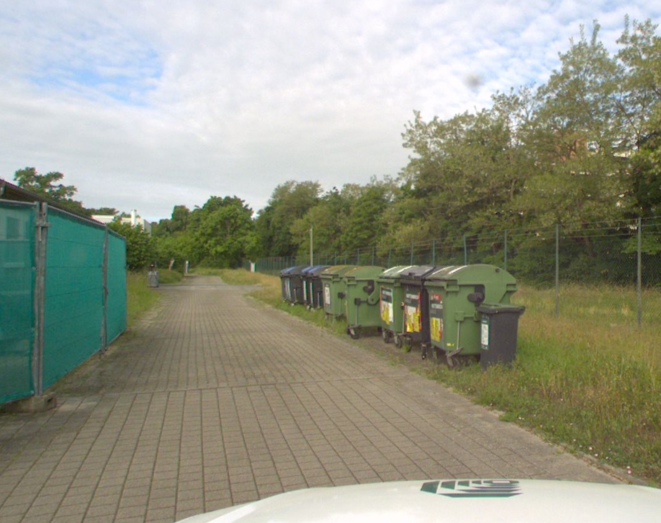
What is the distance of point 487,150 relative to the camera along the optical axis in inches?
1794

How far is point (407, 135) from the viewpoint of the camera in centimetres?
5177

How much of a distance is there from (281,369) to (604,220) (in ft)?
80.9

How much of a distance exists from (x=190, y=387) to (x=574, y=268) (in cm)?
3080

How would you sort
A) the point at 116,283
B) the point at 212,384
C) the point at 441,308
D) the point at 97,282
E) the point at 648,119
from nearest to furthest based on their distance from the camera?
the point at 212,384, the point at 441,308, the point at 97,282, the point at 116,283, the point at 648,119

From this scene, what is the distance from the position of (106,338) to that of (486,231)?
3892 cm

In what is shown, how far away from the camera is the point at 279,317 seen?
18.2 meters

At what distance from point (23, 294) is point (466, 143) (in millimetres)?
44702

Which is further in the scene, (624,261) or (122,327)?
(624,261)

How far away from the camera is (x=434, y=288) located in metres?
8.60

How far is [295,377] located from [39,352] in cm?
267

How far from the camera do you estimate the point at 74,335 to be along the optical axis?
817 cm

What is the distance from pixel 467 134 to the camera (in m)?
50.7

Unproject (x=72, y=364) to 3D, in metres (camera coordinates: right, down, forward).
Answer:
(-2.89, 1.19, 8.02)

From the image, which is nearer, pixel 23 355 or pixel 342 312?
pixel 23 355

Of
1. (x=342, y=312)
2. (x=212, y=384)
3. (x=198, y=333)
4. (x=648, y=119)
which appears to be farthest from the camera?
(x=648, y=119)

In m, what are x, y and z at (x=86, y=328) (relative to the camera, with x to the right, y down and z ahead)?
(-3.04, 0.86, 8.88)

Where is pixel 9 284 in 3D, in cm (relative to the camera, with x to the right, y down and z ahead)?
(-278, 20, 627)

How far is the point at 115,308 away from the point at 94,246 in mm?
2013

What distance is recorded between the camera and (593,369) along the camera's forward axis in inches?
261

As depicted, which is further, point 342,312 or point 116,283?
point 342,312

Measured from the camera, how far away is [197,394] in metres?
7.01

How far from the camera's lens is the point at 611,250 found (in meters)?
30.0
